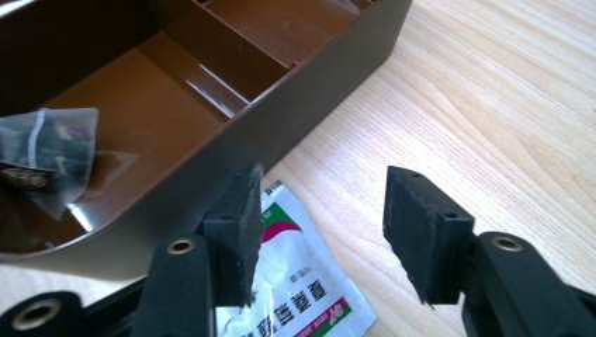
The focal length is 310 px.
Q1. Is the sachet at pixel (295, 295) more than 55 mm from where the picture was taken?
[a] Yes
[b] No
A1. a

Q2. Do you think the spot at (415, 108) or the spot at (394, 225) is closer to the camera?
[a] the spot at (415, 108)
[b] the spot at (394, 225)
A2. b

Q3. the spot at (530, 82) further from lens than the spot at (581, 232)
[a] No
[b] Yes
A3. b

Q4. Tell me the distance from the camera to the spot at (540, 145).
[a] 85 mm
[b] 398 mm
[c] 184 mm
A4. c

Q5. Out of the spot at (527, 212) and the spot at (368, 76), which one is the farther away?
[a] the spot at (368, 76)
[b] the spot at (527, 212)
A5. a

